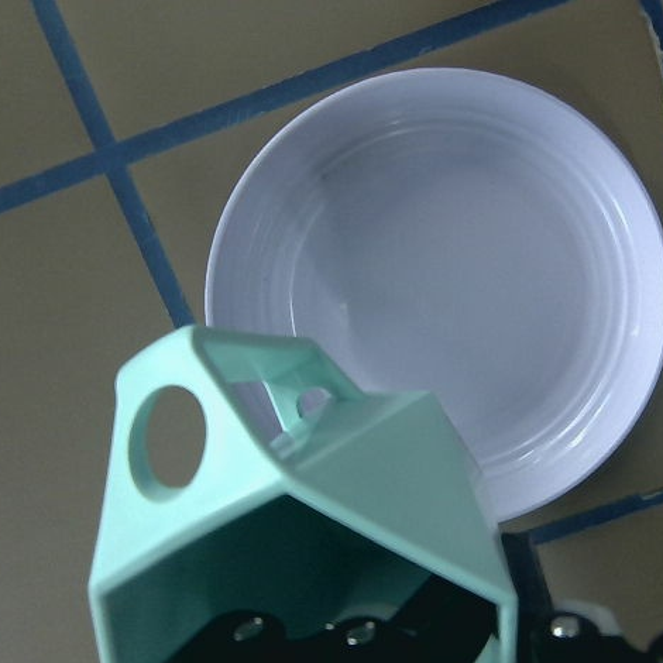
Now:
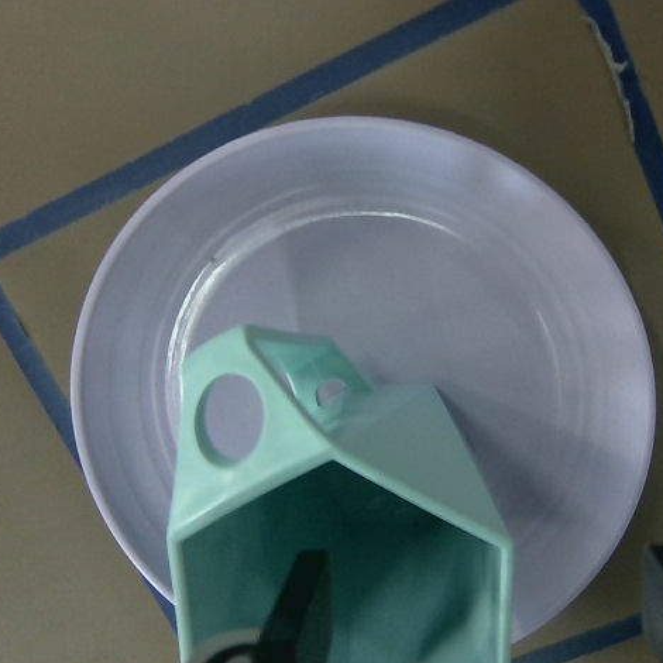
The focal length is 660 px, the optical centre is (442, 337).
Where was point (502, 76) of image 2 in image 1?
[575, 51]
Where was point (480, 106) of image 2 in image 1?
[556, 72]
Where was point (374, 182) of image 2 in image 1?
[468, 124]
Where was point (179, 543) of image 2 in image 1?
moved
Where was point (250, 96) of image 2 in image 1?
[372, 45]
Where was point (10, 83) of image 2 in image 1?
[167, 12]
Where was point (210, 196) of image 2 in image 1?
[335, 123]
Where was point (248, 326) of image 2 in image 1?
moved
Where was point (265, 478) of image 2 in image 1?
moved
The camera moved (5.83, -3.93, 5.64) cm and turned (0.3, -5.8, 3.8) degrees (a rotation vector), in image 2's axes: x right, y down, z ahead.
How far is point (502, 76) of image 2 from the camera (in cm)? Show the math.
Match in image 1: (575, 51)
Lens distortion: small
Without the rotation = (575, 51) rotated by (-0.3, 5.8, -3.8) degrees = (626, 38)
Shift in x = 626 - 502 = 124 px
Pixels from centre = 626 - 442 = 184 px
Depth = (focal length * move right - pixels from centre * move ahead) / shift = (660 * 5.83 - 184 * 5.64) / 124 = (3847.8 - 1037.76) / 124 = 2810.04 / 124 = 22.7 cm
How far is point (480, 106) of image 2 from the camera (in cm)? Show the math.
Match in image 1: (556, 72)
Lens distortion: small
Without the rotation = (556, 72) rotated by (-0.3, 5.8, -3.8) degrees = (608, 61)
Shift in x = 608 - 480 = 128 px
Pixels from centre = 608 - 442 = 166 px
Depth = (focal length * move right - pixels from centre * move ahead) / shift = (660 * 5.83 - 166 * 5.64) / 128 = (3847.8 - 936.24) / 128 = 2911.56 / 128 = 22.7 cm
